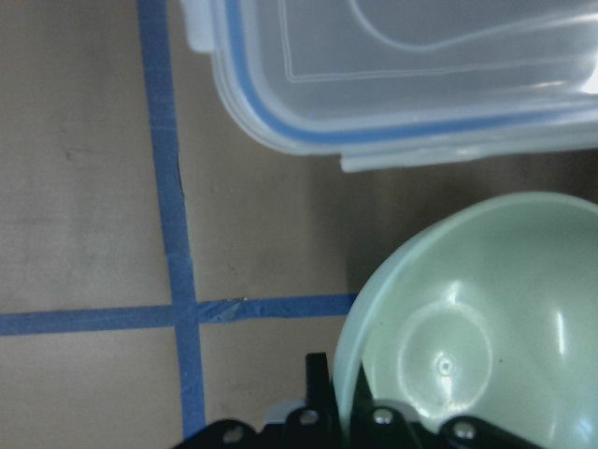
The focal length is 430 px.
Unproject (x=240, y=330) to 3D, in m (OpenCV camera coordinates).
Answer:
(-0.026, 0.046, 0.189)

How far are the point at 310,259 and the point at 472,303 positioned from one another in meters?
0.077

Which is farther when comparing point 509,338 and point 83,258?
point 509,338

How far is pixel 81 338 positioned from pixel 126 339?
0.019 m

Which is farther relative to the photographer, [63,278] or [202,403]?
[202,403]

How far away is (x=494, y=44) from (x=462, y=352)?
0.130 metres

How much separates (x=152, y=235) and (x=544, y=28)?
173 millimetres

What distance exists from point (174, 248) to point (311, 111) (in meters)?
0.078

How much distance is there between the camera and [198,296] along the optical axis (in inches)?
7.24

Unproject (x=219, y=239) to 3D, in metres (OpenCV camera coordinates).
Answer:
(-0.034, 0.006, 0.178)

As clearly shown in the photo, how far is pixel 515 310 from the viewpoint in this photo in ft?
0.642

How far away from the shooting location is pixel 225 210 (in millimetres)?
175

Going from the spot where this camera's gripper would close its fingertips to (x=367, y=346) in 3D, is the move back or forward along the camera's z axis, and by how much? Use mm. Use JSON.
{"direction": "forward", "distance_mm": 20}

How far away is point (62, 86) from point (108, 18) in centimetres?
3.0

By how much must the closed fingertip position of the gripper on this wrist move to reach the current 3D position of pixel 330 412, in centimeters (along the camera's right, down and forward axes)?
(-0.4, -0.6, -4.0)

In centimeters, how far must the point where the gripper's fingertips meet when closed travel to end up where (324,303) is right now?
3.7

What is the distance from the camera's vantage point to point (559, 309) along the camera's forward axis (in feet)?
0.622

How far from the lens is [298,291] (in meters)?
0.187

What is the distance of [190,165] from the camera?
16.9 centimetres

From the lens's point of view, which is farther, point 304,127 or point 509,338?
point 509,338

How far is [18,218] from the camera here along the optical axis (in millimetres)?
170

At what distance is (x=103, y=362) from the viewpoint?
0.618ft

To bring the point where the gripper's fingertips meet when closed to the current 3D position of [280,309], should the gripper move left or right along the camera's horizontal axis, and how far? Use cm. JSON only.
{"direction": "left", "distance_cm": 2.0}

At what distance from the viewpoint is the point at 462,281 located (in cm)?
19.4

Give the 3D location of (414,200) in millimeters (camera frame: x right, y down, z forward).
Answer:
(47, -10, 180)
